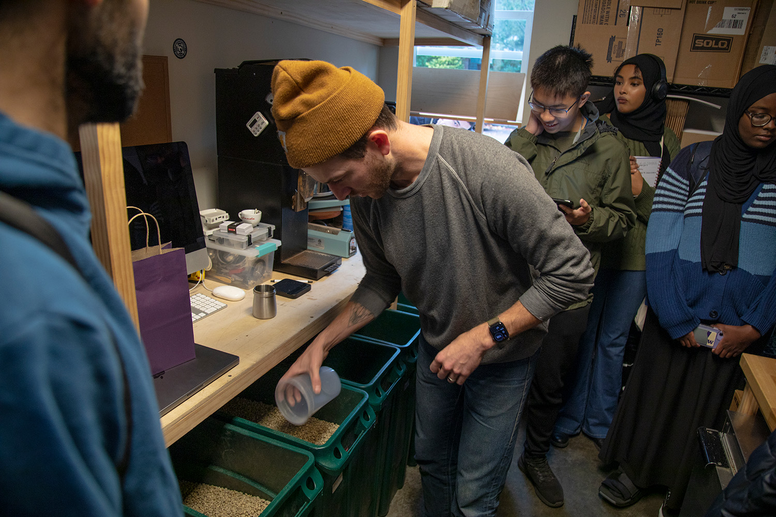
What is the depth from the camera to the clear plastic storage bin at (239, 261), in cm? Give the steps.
Opposite edges: (206, 245), (281, 245)
Actual size across the line of sight ≈ 26.7 cm
Apparent size = 281 − 206 = 75 px
Focal length ≈ 490 px
Depth = focal length × actual size / apparent size = 490 × 26.7 / 75 = 174.4 cm
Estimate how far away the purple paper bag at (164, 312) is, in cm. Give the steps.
Opposite edges: (156, 254), (168, 369)
Actual size across the line of sight ≈ 26.4 cm
Apparent size = √((168 − 156)² + (369 − 254)²) = 116 px
Depth = focal length × actual size / apparent size = 490 × 26.4 / 116 = 111.5 cm
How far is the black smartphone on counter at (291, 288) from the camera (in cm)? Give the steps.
Opposite edges: (274, 283), (307, 291)
Actual size across the line of sight ≈ 11.8 cm
Apparent size = √((307 − 274)² + (291 − 283)²) = 34 px
Depth = focal length × actual size / apparent size = 490 × 11.8 / 34 = 170.1 cm
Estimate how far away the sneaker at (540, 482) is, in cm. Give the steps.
Opposite edges: (524, 451), (560, 506)
Actual size across the line of sight ≈ 27.3 cm
Apparent size = √((560 − 524)² + (506 − 451)²) = 66 px
Depth = focal length × actual size / apparent size = 490 × 27.3 / 66 = 202.7 cm
